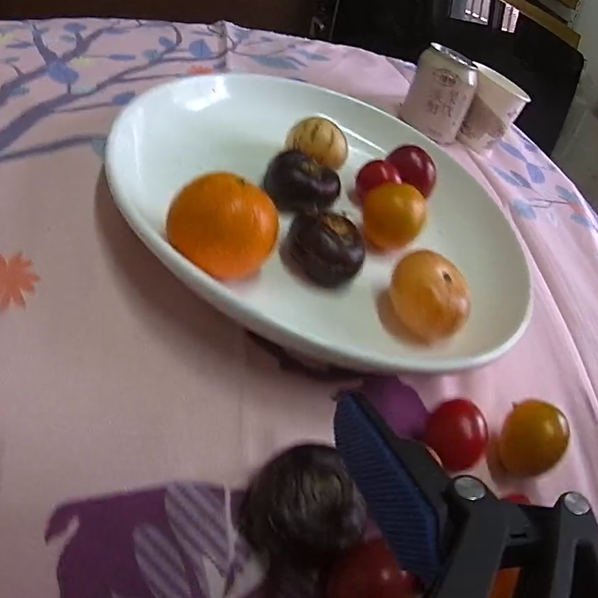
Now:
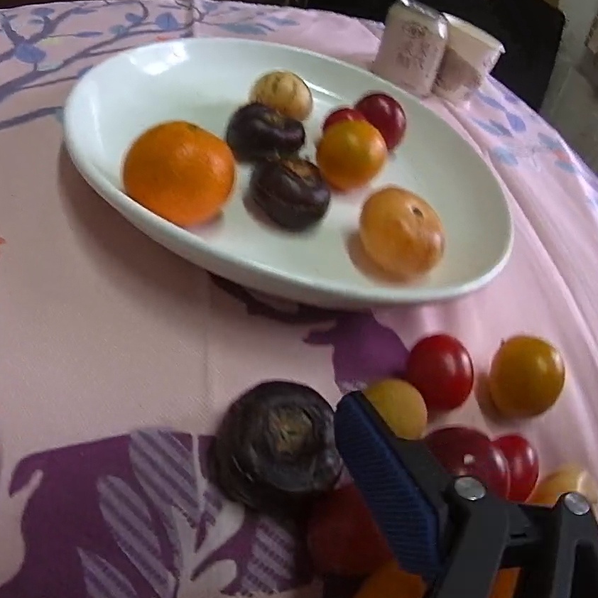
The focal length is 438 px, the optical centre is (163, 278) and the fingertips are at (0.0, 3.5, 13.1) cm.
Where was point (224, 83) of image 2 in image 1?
[262, 124]
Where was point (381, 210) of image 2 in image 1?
[413, 274]
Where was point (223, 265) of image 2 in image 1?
[261, 325]
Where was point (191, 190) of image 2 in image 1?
[238, 247]
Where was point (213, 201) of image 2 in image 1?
[257, 258]
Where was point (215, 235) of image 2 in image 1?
[253, 289]
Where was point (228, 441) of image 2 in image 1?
[263, 500]
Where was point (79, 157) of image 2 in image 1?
[120, 195]
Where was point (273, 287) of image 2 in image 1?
[308, 349]
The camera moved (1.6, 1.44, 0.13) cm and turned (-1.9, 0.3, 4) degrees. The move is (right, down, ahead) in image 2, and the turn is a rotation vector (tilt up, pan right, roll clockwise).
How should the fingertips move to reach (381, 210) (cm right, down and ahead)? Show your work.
In image 1: (413, 274)
Lens distortion: too large to triangulate
Estimated depth ≈ 16.8 cm
Right of the camera ≈ 9.3 cm
Down from the camera ≈ -2.9 cm
From the fingertips = (right, down, depth) - fingertips = (9.3, -2.9, 16.8) - (0.0, 3.5, 13.1) = (9.3, -6.4, 3.7) cm
Between the fingers? no
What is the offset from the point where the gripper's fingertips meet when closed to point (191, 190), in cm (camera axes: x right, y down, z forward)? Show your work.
In image 1: (238, 247)
Lens distortion: small
Corrected for the turn = (238, 247) rotated by (1.9, -0.3, -4) degrees = (233, 227)
Parallax in x = 233 - 191 = 42 px
Pixels from centre = 233 - 163 = 70 px
Depth = (focal length · move right - pixels from centre · move ahead) / parallax = (438 · 1.6 - 70 · 0.13) / 42 = (700.8 - 9.1) / 42 = 691.7 / 42 = 16.5 cm
Right of the camera = (x - centre x) · depth / focal length = (191 - 163) · 16.5 / 438 = 1.1 cm
Down from the camera = (y - centre y) · depth / focal length = (190 - 278) · 16.5 / 438 = -3.3 cm
From the fingertips = (right, down, depth) - fingertips = (1.1, -3.3, 16.5) - (0.0, 3.5, 13.1) = (1.1, -6.8, 3.4) cm
Between the fingers? no
